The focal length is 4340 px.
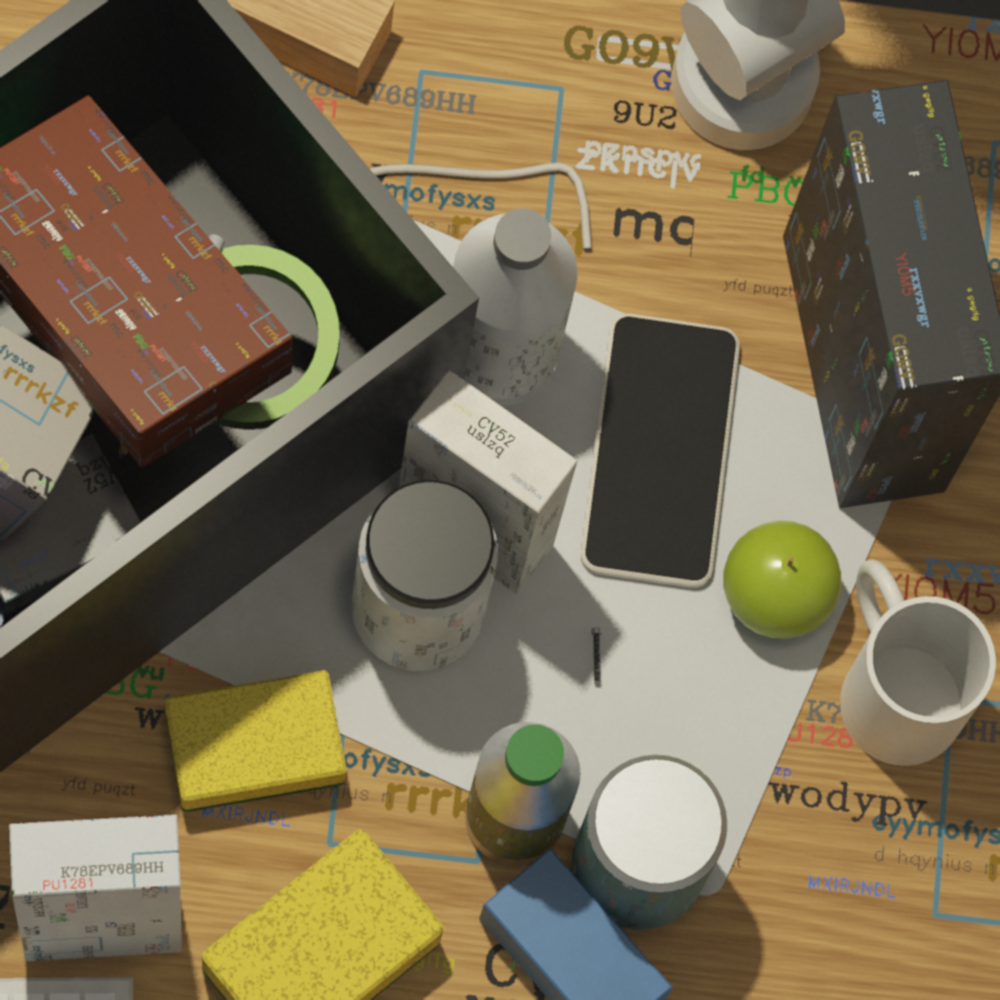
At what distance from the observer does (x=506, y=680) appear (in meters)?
2.412

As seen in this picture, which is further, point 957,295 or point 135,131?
point 135,131

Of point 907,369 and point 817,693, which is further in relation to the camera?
point 817,693

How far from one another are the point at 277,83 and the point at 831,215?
313 mm

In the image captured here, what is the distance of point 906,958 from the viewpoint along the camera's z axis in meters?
2.383

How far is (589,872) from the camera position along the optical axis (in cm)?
231.9

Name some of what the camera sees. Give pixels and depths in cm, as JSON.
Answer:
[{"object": "bolt", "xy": [596, 654], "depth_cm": 241.5}, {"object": "box", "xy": [492, 471], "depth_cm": 227.7}]

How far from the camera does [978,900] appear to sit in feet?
7.859

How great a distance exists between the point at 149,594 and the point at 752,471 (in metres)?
0.379

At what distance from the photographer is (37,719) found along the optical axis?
233.4 cm

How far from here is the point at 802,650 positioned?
7.966ft

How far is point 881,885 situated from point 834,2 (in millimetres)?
490

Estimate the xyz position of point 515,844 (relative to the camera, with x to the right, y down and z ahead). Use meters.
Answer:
(0.008, 0.185, 2.331)

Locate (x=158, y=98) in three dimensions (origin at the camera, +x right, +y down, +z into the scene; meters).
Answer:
(-0.193, -0.227, 2.459)

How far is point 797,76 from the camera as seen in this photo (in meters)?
2.492

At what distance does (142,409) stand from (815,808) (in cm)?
46.2

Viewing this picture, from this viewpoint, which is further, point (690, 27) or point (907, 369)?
point (690, 27)

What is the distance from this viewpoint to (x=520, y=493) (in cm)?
227.5
